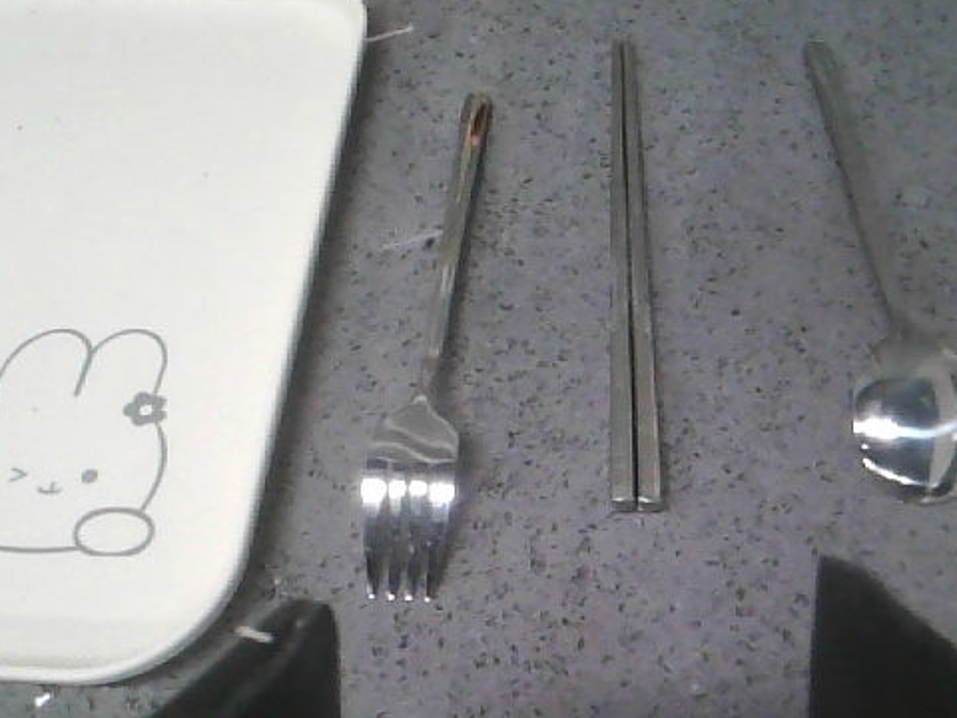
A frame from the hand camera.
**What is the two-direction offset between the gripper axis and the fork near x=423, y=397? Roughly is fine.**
Left by 4 cm, down by 3 cm

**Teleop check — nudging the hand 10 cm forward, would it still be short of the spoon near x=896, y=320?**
Yes

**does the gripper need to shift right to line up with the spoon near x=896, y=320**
Yes

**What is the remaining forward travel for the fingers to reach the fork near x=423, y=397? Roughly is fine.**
About 17 cm

